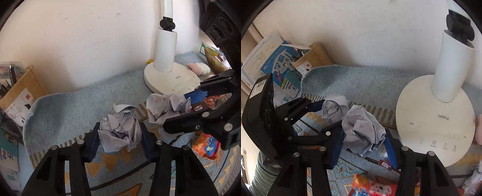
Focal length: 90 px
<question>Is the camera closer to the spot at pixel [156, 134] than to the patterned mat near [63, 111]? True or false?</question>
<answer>true</answer>
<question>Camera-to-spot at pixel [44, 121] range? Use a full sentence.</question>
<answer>The spot at pixel [44, 121] appears at a camera distance of 109 mm.</answer>
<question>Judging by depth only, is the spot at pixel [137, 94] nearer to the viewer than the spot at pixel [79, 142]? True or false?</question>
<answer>false</answer>
